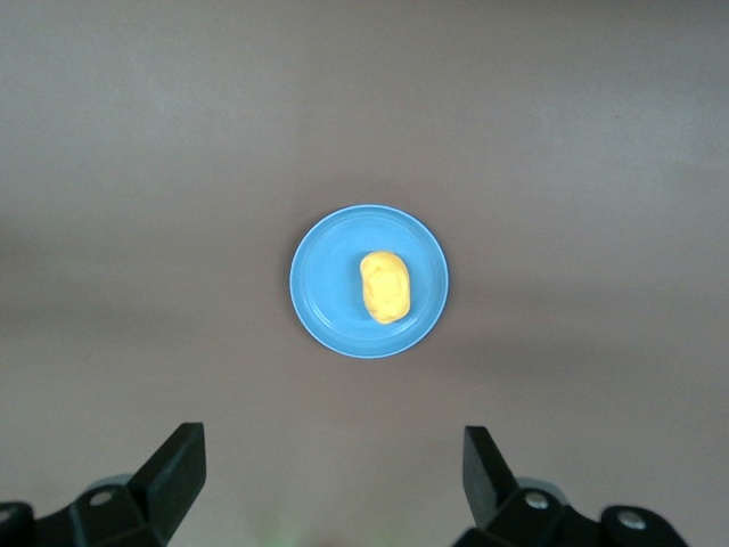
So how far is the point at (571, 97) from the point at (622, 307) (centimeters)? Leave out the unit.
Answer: 28.1
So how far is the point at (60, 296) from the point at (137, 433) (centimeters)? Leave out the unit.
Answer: 21.4
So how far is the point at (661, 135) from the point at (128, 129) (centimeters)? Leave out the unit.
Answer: 65.7
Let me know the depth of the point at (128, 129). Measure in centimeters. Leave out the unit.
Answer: 53.3
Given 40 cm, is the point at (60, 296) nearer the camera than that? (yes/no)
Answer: no
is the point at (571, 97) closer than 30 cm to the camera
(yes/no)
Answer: no
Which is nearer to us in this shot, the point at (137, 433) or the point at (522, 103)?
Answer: point at (522, 103)
